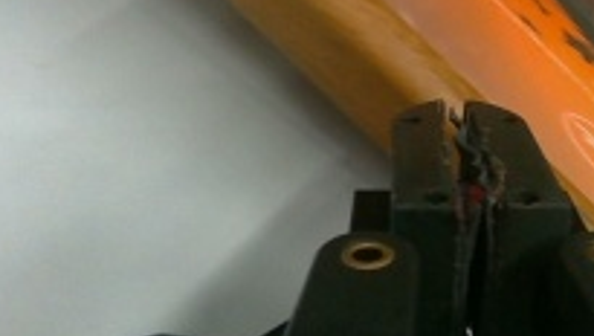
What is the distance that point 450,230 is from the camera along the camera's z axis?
0.075 metres

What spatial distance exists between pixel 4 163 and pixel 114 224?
1.08 inches

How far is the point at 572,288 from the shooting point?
0.066 m

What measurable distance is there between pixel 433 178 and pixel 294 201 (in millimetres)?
67

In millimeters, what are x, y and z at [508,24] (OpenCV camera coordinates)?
(47, -32, 134)

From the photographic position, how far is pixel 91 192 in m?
0.141

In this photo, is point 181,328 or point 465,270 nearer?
point 465,270

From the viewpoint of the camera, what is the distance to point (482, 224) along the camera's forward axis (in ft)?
0.253

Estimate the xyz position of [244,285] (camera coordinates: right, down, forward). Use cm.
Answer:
(-1.0, 2.4, 13.3)

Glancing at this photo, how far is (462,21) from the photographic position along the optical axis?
0.130m

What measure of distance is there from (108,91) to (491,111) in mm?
96

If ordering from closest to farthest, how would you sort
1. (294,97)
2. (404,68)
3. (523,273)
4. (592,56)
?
(523,273), (404,68), (592,56), (294,97)

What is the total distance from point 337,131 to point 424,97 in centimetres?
4.9

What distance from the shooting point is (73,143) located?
147 millimetres

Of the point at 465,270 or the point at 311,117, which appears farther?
the point at 311,117

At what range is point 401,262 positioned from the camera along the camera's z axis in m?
0.070

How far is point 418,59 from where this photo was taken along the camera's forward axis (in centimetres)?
11.4

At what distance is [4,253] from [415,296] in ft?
0.317

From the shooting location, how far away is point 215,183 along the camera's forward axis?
14.5 cm

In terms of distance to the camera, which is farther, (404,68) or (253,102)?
(253,102)

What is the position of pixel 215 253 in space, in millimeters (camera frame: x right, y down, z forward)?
(-16, 18, 136)

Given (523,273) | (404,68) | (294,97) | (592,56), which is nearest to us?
(523,273)

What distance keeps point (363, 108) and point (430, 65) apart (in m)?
0.018
